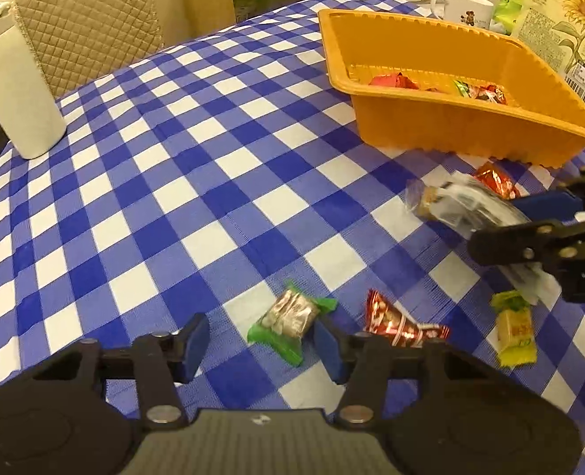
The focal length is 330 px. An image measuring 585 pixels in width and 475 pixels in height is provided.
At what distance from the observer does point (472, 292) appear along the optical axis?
0.180m

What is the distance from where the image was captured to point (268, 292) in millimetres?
183

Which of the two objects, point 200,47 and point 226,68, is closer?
point 226,68

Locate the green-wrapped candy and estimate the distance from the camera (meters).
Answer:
(289, 320), 0.158 meters

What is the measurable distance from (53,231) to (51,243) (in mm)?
13

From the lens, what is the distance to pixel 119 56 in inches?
33.08

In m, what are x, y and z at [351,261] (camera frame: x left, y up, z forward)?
(-0.035, -0.014, 0.193)

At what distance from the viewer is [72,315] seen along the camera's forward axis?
171 millimetres

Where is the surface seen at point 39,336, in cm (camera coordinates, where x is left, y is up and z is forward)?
(16.3, -6.5, 16.0)

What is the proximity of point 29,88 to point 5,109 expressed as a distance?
35 mm

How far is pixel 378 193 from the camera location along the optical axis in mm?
224

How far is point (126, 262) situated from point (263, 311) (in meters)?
0.098

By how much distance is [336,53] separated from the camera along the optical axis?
225mm

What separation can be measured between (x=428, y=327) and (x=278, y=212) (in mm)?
118

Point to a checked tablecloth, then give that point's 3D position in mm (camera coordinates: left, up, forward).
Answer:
(190,190), at (75, 35, 231)

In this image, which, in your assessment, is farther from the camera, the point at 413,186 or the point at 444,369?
the point at 413,186

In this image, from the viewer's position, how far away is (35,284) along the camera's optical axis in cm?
18.5

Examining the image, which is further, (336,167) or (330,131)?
(330,131)

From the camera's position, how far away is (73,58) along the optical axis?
744 mm
